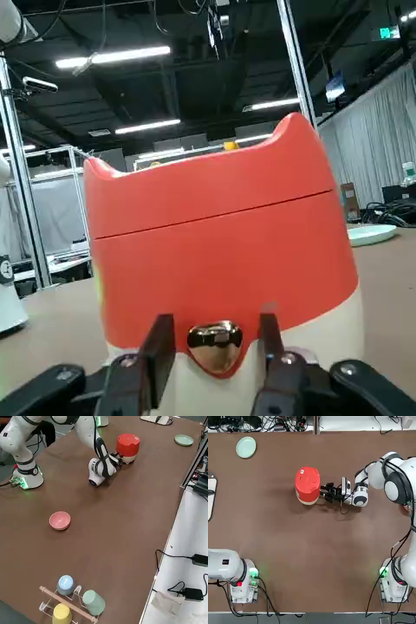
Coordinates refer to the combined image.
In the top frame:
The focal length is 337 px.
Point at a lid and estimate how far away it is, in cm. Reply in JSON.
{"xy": [205, 181], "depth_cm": 15.9}
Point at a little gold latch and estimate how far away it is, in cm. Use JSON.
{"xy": [216, 341], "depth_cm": 15.0}
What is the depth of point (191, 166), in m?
0.159
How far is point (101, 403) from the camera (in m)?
0.081
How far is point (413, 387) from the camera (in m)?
0.234
